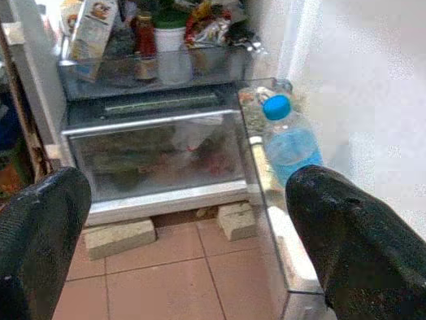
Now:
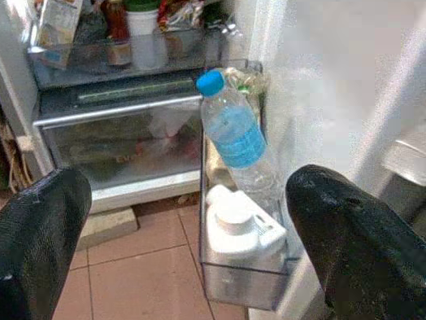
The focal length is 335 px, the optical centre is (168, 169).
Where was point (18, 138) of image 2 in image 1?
[46, 146]
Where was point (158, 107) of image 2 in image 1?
[182, 120]
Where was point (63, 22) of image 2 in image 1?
[95, 37]
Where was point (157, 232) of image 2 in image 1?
[175, 244]
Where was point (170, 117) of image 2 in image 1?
[192, 131]
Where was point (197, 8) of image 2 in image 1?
[223, 26]
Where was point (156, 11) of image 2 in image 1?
[183, 29]
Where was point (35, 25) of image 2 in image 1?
[67, 40]
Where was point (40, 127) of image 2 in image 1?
[67, 137]
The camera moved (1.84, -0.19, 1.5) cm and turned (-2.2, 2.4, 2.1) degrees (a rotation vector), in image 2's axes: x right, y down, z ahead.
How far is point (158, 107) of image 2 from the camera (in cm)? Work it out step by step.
Match in image 1: (182, 120)
Lens distortion: small
Without the rotation = (182, 120) rotated by (2.2, -2.4, -2.1) degrees = (166, 107)
Shift in x = 166 - 158 = 8 px, too small to triangulate
Estimated depth ≈ 79.0 cm
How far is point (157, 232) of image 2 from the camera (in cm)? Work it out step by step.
Match in image 1: (175, 244)
Lens distortion: small
Without the rotation = (175, 244) rotated by (2.2, -2.4, -2.1) degrees = (163, 231)
Shift in x = 163 - 157 = 6 px, too small to triangulate
Estimated depth ≈ 98.6 cm
